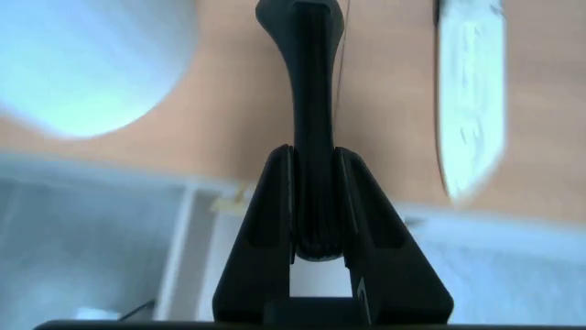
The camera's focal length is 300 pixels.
> the depth at point (286,125)? No need to be exact. Don't use digits.
twenty-four centimetres
> Camera distance of point (225,21)? No need to be exact. Don't use digits.
twenty-eight centimetres
> Point (334,176) — depth? No need to be exact. Don't use digits.
twelve centimetres
> What's the camera depth reading for point (155,42)? No need to be exact. Don't use digits.
twenty centimetres
> From the camera, how far is point (146,49)? No need to be exact. Don't use digits.
nineteen centimetres
